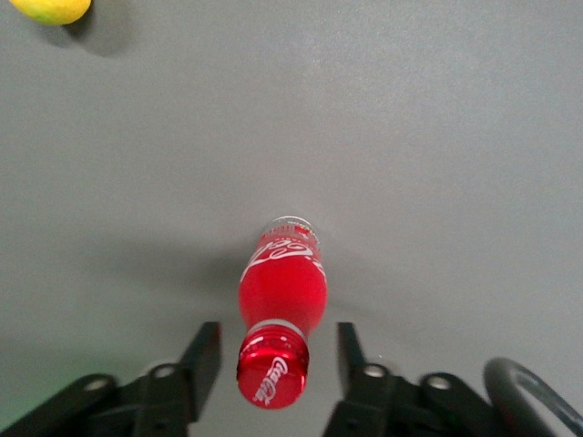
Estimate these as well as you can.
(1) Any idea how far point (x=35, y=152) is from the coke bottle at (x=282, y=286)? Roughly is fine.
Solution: 262 mm.
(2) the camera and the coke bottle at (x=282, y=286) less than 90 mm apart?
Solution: No.
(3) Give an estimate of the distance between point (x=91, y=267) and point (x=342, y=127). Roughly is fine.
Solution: 251 mm.
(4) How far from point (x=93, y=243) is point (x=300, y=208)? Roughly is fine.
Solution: 184 mm.
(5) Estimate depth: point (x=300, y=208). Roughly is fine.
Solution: 300 mm.
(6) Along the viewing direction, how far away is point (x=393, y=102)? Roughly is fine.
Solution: 284 mm.
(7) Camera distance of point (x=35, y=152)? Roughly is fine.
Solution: 291 mm.
